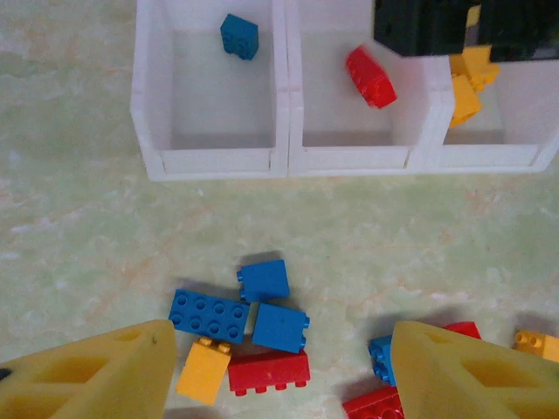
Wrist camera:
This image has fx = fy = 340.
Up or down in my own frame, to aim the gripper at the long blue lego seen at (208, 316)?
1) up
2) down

2

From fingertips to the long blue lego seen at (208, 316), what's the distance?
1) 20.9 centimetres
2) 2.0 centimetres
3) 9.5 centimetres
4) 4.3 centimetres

1

